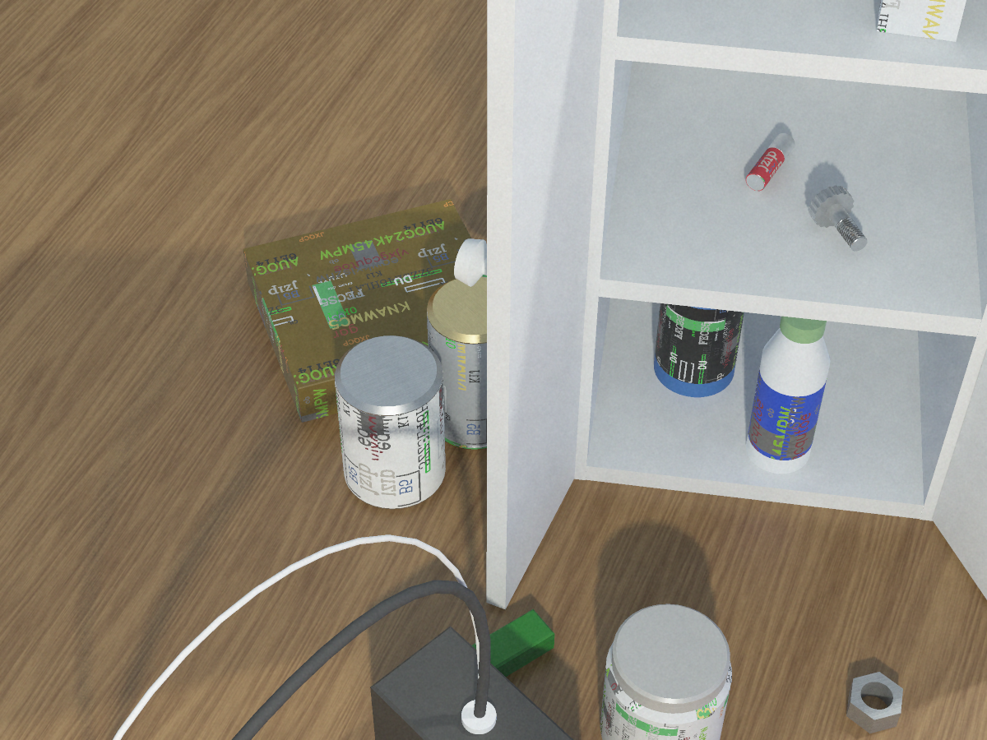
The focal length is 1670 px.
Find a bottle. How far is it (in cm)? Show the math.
Location: (788, 395)
Edges: (756, 388), (821, 400)
Span in the image = sqrt((821 - 756)^2 + (400 - 388)^2) = 66 px
Physical span ≈ 4.5 cm
Depth = focal length * physical span / span in the image = 1670 * 4.5 / 66 = 113.9 cm
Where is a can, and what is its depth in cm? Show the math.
Location: (391, 421)
Edges: (387, 335), (392, 508)
Span in the image = sqrt((392 - 387)^2 + (508 - 335)^2) = 173 px
Physical span ≈ 12.5 cm
Depth = focal length * physical span / span in the image = 1670 * 12.5 / 173 = 120.7 cm
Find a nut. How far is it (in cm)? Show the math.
Location: (878, 690)
Edges: (848, 699), (901, 705)
Span in the image = sqrt((901 - 848)^2 + (705 - 699)^2) = 53 px
Physical span ≈ 3.4 cm
Depth = focal length * physical span / span in the image = 1670 * 3.4 / 53 = 107.1 cm
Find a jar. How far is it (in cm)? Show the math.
Location: (666, 677)
Edges: (605, 672), (731, 672)
Span in the image = 731 - 605 = 126 px
Physical span ≈ 7.6 cm
Depth = focal length * physical span / span in the image = 1670 * 7.6 / 126 = 100.7 cm
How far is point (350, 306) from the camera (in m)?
1.28
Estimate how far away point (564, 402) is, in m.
1.11
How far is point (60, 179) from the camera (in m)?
1.44
